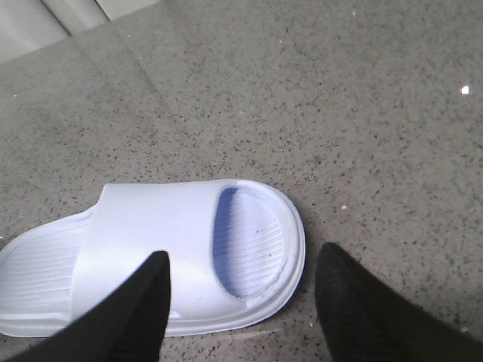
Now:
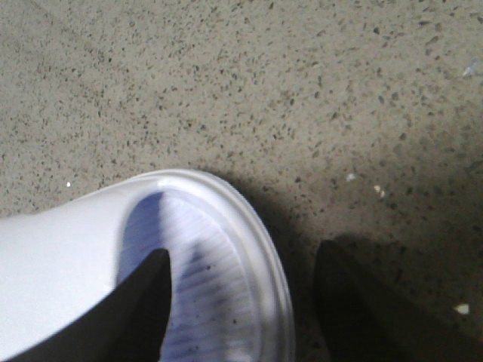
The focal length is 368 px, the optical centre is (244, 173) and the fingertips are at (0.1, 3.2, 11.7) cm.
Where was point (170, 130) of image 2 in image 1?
[240, 164]
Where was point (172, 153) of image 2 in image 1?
[238, 176]
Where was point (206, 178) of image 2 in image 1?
[267, 185]
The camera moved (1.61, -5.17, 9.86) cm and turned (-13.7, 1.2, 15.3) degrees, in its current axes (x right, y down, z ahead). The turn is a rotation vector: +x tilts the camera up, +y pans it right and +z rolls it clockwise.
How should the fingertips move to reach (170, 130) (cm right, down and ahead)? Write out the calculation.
Match in image 1: (240, 164)
Lens distortion: small
With the camera's turn undone = (240, 164) rotated by (13.7, -1.2, -15.3) degrees = (218, 77)
Disparity in y = 77 - 130 = -53 px
Pixels from centre = 77 - 173 = -96 px
Depth = (focal length × move down - pixels from centre × move ahead) / disparity = (368 × (-5.17) - (-96) × 9.86) / (-53) = (-1902.56 - (-946.56)) / (-53) = -956 / (-53) = 18.0 cm
Right of the camera = (x - centre x) × depth / focal length = (170 - 244) × 18.0 / 368 = -3.6 cm
Down from the camera = (y - centre y) × depth / focal length = (130 - 173) × 18.0 / 368 = -2.1 cm
From the fingertips = (right, down, depth) - fingertips = (-3.6, -2.1, 18.0) - (0.1, 3.2, 11.7) = (-3.7, -5.3, 6.3) cm
Between the fingers? no
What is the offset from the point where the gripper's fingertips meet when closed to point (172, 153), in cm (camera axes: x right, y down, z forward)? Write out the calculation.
Match in image 1: (238, 176)
Lens distortion: small
With the camera's turn undone = (238, 176) rotated by (13.7, -1.2, -15.3) degrees = (219, 90)
Disparity in y = 90 - 153 = -63 px
Pixels from centre = 90 - 173 = -83 px
Depth = (focal length × move down - pixels from centre × move ahead) / disparity = (368 × (-5.17) - (-83) × 9.86) / (-63) = (-1902.56 - (-818.38)) / (-63) = -1084.18 / (-63) = 17.2 cm
Right of the camera = (x - centre x) × depth / focal length = (172 - 244) × 17.2 / 368 = -3.4 cm
Down from the camera = (y - centre y) × depth / focal length = (153 - 173) × 17.2 / 368 = -0.9 cm
From the fingertips = (right, down, depth) - fingertips = (-3.4, -0.9, 17.2) - (0.1, 3.2, 11.7) = (-3.5, -4.1, 5.5) cm
Between the fingers? no
